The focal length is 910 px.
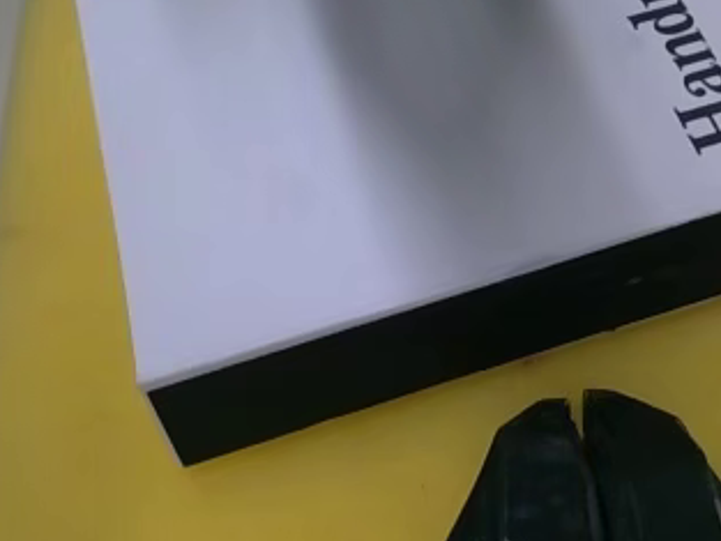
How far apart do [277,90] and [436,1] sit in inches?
0.93

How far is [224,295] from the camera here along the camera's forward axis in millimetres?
99

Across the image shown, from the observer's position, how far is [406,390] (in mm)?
102

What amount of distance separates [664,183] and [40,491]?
78 mm

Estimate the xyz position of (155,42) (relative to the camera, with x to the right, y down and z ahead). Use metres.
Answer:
(-0.026, -0.029, 0.121)

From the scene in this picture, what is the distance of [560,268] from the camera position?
0.093m

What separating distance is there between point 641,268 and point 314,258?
0.118 ft

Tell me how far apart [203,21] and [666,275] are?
68mm

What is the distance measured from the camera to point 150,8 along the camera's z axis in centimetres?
12.5

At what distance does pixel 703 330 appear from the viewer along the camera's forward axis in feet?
0.332

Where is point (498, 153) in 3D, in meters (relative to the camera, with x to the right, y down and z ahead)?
(0.016, -0.013, 0.102)

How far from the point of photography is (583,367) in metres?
0.101

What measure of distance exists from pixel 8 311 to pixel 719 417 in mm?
89

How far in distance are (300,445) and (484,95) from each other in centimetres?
4.6

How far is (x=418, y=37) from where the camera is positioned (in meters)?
0.113

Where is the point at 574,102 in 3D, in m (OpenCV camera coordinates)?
(0.025, -0.020, 0.103)

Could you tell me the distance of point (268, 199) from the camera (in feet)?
0.342

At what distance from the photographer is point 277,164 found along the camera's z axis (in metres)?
0.107
